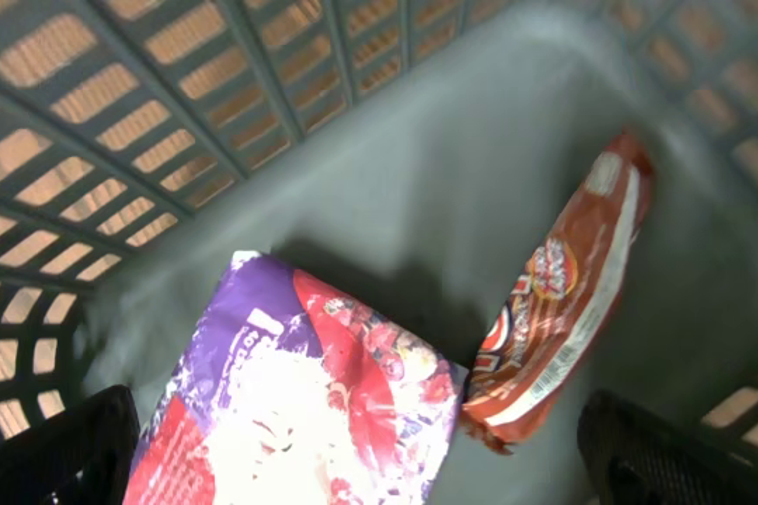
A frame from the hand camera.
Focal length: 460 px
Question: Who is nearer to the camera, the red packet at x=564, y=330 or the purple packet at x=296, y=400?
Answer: the purple packet

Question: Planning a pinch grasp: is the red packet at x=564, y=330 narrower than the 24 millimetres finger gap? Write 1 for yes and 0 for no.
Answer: 0

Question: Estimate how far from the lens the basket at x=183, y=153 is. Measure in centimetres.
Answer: about 20.1 centimetres

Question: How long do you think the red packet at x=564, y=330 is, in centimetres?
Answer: about 16.4 centimetres

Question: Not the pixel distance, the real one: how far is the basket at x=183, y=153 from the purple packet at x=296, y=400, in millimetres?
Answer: about 117 millimetres

